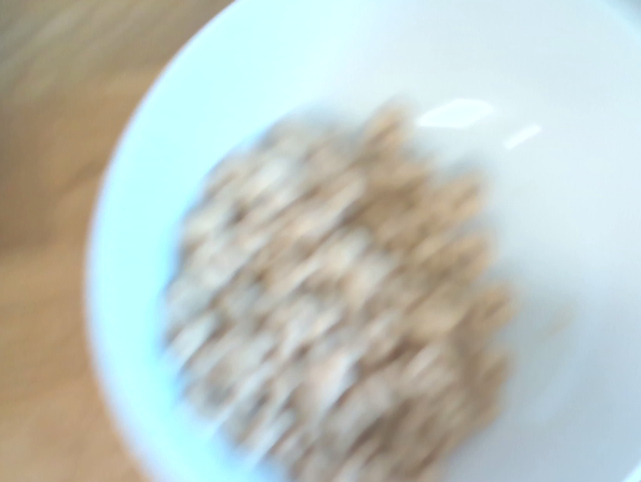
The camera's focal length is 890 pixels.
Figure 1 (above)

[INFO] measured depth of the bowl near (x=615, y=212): 24.7 cm.
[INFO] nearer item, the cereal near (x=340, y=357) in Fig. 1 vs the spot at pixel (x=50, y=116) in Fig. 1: The cereal near (x=340, y=357) in Fig. 1.
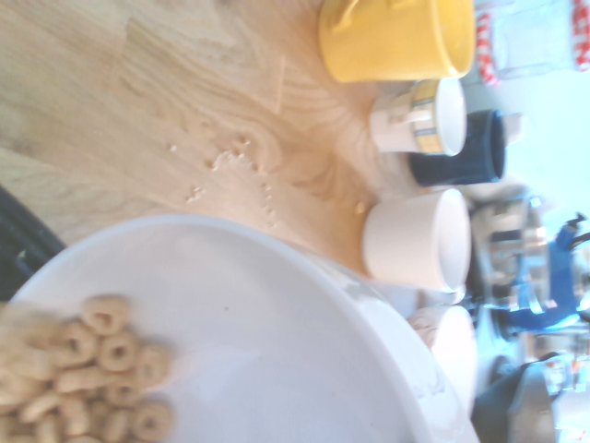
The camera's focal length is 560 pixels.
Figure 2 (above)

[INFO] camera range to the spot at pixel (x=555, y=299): 78.6 cm.
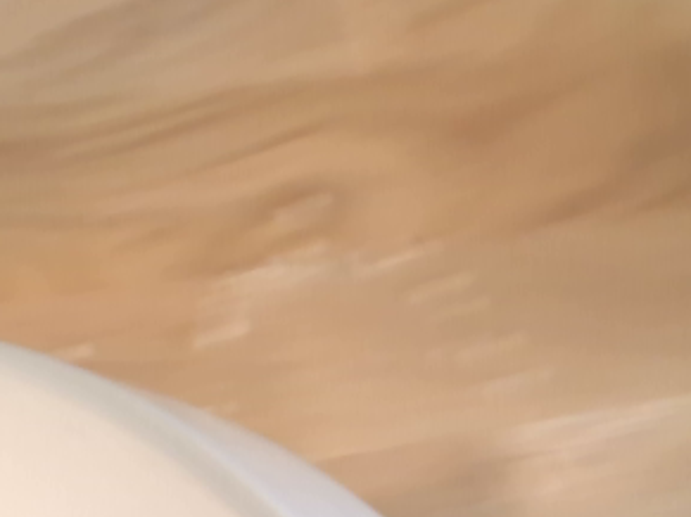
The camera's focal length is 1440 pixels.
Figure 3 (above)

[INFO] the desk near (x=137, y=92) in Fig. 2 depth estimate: 33.0 cm.
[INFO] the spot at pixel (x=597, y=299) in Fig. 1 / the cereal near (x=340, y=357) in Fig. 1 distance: 7.4 cm.
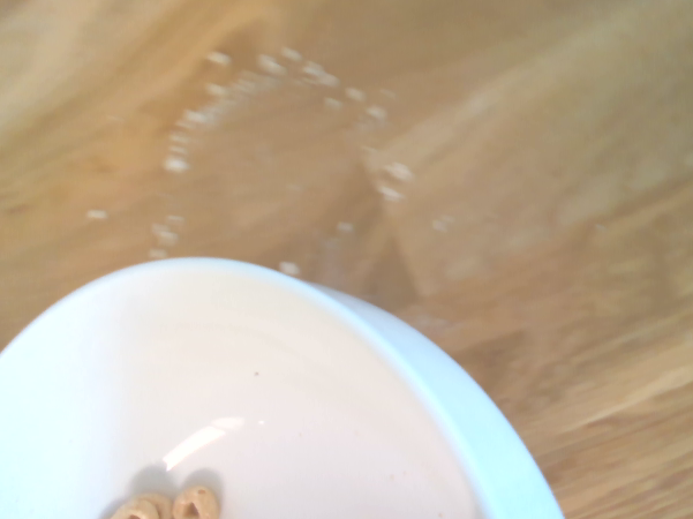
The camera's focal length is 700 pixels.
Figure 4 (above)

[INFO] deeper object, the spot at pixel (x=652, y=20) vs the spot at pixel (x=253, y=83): The spot at pixel (x=253, y=83).
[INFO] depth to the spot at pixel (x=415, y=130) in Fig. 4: 21.8 cm.
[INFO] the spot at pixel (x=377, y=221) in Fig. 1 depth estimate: 26.2 cm.
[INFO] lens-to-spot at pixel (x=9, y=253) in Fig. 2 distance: 21.4 cm.
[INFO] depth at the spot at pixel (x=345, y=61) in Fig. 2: 49.3 cm.
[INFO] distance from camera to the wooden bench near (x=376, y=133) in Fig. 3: 38.7 cm.
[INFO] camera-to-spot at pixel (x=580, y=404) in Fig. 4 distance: 18.3 cm.
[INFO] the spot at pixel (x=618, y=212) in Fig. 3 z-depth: 40.5 cm.
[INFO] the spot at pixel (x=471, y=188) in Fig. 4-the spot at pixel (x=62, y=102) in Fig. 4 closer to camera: The spot at pixel (x=471, y=188) in Fig. 4.
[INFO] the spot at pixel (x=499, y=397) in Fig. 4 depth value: 19.1 cm.
